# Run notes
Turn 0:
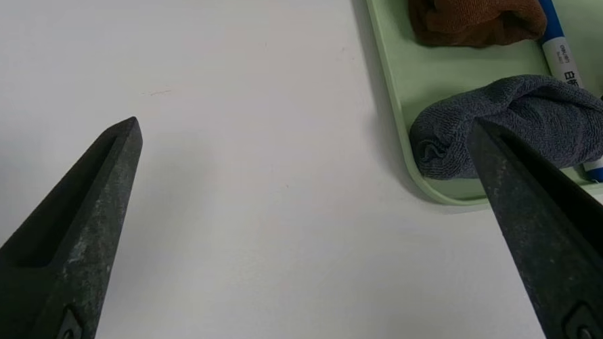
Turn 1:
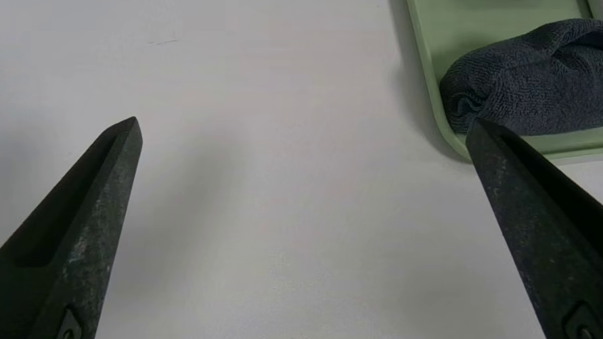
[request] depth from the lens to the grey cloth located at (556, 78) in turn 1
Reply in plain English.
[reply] It's 23.3 centimeters away.
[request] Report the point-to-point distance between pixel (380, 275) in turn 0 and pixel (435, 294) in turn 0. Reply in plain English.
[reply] ~3.6 centimeters
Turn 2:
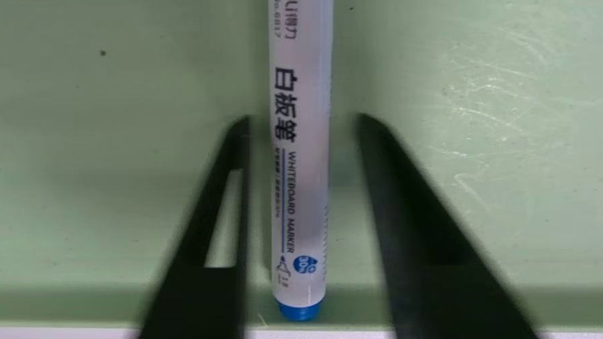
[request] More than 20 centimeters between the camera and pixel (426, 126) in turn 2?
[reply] No
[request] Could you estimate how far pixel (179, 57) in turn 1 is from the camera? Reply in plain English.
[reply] Looks like 24.0 centimeters.
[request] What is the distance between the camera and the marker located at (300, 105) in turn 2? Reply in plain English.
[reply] About 10.7 centimeters from the camera.
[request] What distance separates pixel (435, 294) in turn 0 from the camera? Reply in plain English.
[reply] Roughly 27.6 centimeters from the viewpoint.
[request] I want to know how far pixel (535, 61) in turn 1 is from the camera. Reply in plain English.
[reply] The camera is 22.9 centimeters from pixel (535, 61) in turn 1.
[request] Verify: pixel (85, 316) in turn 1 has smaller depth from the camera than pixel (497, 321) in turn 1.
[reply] Yes
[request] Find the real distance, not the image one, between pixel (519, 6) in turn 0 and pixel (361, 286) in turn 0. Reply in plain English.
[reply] The distance is about 20.1 centimeters.
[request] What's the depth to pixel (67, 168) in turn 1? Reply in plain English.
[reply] 21.6 centimeters, roughly.
